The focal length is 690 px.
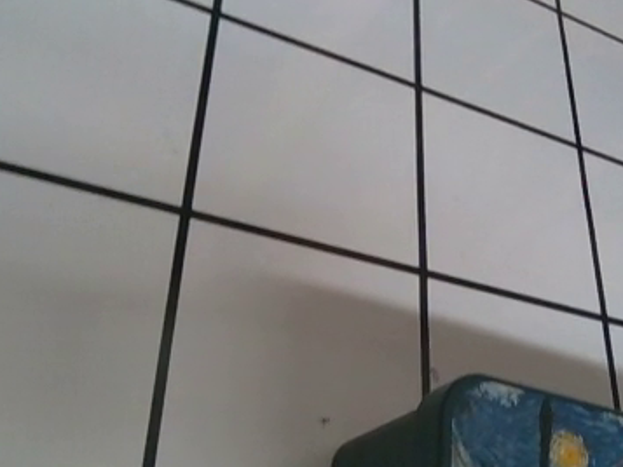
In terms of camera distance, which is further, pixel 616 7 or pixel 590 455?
pixel 616 7

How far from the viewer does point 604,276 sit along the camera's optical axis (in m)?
0.329

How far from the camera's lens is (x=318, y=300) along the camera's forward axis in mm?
258

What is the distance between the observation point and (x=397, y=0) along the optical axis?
357mm

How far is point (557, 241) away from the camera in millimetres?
326

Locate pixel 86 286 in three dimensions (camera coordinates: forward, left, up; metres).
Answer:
(0.226, 0.073, -0.018)

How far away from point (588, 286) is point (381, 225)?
11.2cm

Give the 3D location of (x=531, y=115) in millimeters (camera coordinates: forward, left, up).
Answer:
(361, -115, 61)

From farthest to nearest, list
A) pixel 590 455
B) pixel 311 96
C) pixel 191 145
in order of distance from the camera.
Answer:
pixel 311 96, pixel 191 145, pixel 590 455

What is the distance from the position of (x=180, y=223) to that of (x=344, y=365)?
78mm

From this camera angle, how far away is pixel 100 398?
211 millimetres

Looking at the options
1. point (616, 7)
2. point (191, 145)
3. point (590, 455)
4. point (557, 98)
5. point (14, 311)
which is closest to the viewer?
point (590, 455)

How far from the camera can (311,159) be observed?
0.288 meters

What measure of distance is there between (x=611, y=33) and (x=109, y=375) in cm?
37.0

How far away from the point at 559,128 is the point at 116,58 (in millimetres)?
226

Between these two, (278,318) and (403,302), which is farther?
(403,302)

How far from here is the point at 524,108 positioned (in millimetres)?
361

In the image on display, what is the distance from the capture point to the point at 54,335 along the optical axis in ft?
0.706

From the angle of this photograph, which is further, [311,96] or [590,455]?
[311,96]

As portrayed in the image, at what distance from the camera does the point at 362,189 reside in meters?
0.292

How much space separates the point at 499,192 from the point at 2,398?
0.228 meters

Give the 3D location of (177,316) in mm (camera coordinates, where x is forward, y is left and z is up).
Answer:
(234, 45, -28)

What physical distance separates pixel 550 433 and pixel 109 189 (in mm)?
165
